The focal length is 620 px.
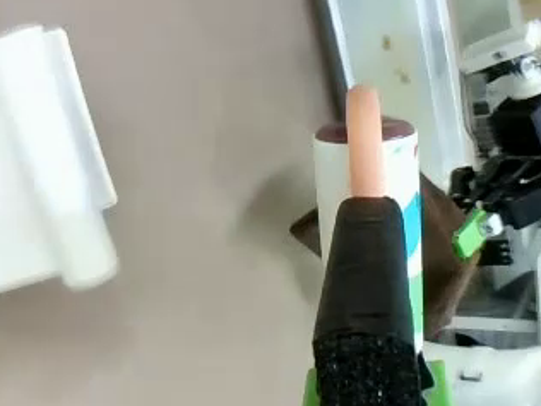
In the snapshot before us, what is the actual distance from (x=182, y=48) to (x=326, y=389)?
1.197 feet

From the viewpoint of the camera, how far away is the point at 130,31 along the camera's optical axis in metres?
0.39

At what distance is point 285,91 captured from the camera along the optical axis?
535mm

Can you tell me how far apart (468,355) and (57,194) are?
2.779ft

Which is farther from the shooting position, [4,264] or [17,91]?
[4,264]

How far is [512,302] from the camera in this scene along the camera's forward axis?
2.39m

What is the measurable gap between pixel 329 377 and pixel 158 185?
1.057 feet

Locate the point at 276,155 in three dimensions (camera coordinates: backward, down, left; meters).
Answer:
(-0.523, -0.041, -0.005)

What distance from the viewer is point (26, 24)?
12.84 inches

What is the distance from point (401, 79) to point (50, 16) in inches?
19.40

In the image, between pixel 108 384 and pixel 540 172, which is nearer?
pixel 108 384

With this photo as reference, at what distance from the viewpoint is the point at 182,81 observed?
1.414 feet

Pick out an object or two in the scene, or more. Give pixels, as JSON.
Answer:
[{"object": "lint roller", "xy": [379, 199]}]

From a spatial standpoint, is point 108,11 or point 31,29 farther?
point 108,11

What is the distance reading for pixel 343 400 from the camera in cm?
10.4

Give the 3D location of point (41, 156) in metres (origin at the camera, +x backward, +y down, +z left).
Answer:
(-0.238, -0.019, 0.092)

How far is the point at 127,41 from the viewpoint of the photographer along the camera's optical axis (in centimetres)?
39.1

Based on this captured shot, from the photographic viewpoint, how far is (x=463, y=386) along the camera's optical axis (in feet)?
2.99
